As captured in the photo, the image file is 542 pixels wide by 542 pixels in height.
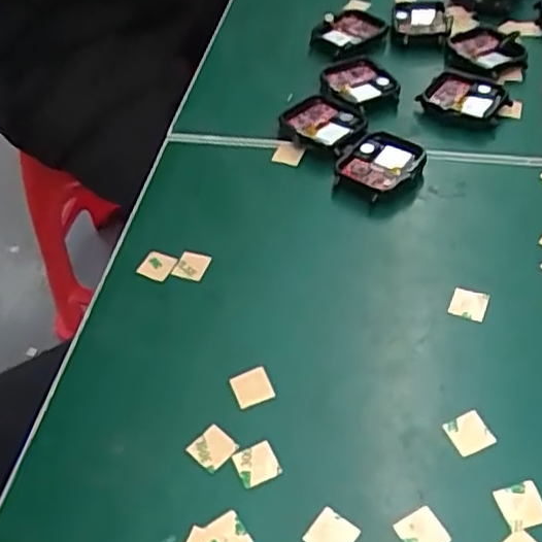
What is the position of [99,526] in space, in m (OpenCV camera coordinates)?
(-0.064, 0.096, 0.265)

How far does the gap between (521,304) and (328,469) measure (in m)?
0.120

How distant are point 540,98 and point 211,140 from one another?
20.0 centimetres

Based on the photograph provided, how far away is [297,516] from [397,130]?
229 mm

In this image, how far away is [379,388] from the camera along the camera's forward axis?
0.956 feet

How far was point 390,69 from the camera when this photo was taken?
434 mm

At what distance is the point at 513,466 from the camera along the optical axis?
10.36 inches

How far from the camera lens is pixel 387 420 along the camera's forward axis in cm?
28.0

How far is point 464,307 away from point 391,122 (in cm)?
12.9

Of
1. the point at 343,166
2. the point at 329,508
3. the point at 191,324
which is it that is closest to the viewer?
the point at 329,508

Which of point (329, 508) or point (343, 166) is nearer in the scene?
point (329, 508)

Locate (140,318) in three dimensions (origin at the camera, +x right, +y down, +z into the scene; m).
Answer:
(-0.060, 0.022, 0.327)

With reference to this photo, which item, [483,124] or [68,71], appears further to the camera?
[68,71]

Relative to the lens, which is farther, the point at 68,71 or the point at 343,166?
the point at 68,71

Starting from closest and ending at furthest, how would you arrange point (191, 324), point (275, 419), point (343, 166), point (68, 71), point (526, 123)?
1. point (275, 419)
2. point (191, 324)
3. point (343, 166)
4. point (526, 123)
5. point (68, 71)

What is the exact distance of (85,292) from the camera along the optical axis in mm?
1124

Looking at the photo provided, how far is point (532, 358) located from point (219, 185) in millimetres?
187

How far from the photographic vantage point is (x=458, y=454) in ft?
0.885

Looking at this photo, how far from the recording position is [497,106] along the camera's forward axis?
40.1 cm

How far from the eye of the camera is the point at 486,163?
38.3 centimetres

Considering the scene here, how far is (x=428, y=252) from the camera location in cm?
33.6

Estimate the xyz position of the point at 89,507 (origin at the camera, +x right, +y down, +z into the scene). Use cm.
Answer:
(-7.0, 9.1, 27.0)

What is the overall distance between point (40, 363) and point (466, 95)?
0.322m
